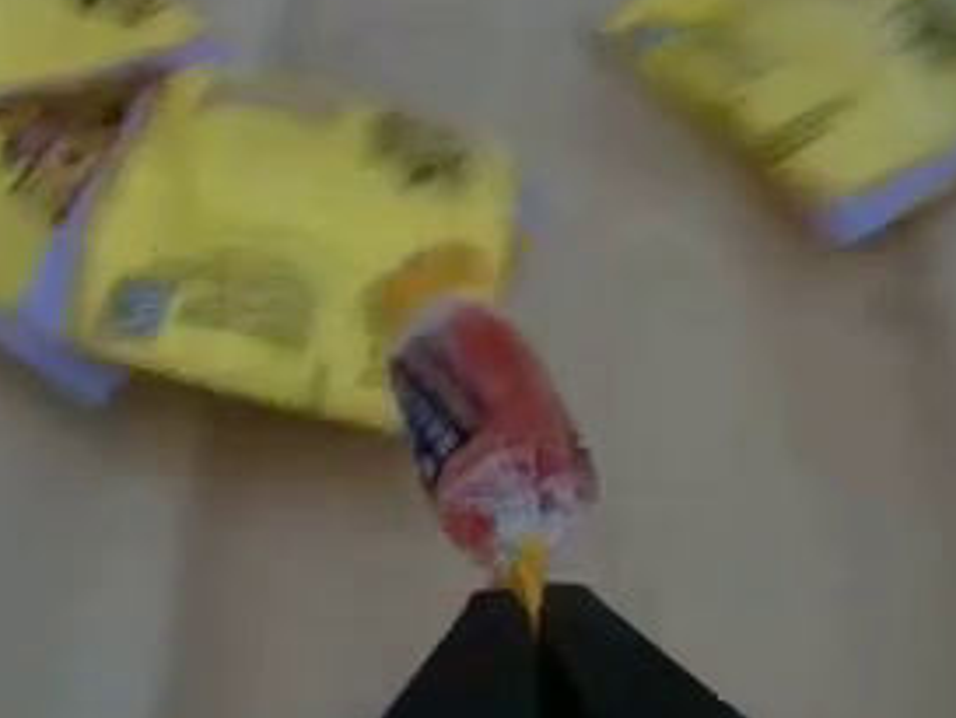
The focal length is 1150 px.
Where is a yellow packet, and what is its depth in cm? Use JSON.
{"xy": [299, 208], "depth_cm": 19.1}
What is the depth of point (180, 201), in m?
0.18
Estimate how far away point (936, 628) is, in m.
0.19
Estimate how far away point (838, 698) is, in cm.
18.2
